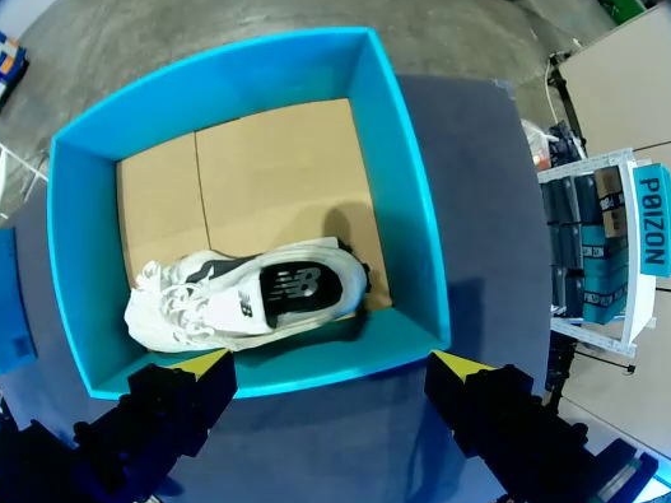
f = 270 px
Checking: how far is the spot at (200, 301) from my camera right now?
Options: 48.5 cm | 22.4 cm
22.4 cm

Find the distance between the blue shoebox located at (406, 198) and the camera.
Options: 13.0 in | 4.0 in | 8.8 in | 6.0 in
8.8 in

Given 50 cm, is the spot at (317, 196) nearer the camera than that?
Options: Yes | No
Yes

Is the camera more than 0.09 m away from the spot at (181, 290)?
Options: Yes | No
Yes

